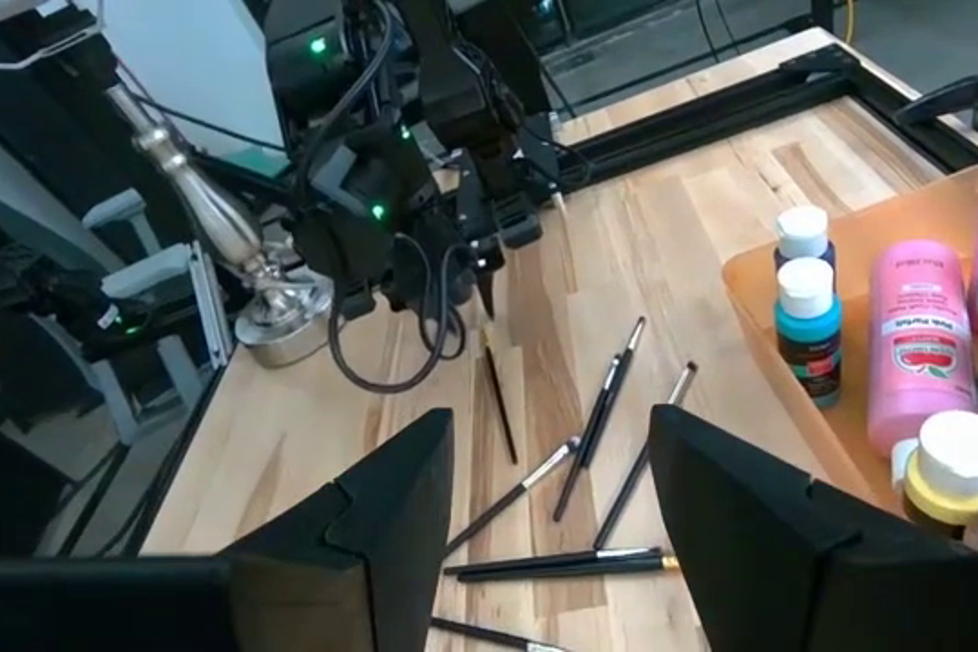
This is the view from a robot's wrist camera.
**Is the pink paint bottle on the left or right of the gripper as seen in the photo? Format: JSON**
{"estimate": "right"}

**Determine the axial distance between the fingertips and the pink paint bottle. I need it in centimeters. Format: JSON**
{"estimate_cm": 19.3}

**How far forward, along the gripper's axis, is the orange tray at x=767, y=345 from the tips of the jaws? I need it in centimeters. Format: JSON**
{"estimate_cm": 21.2}

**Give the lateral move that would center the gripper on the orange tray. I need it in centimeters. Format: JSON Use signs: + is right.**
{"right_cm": 13.7}

